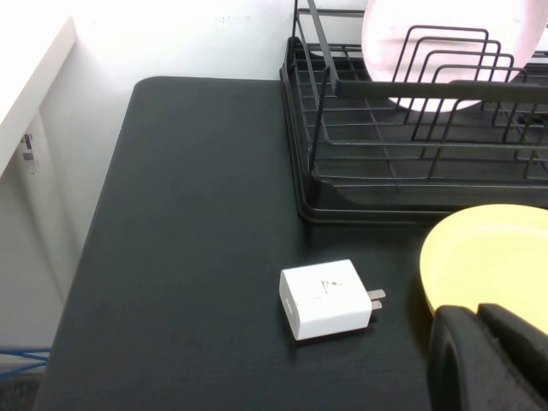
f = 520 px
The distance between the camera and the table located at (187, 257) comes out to 44 cm.
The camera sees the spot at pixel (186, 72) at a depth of 77 cm.
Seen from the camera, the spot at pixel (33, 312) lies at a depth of 101 cm.
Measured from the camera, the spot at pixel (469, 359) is 9 cm away.
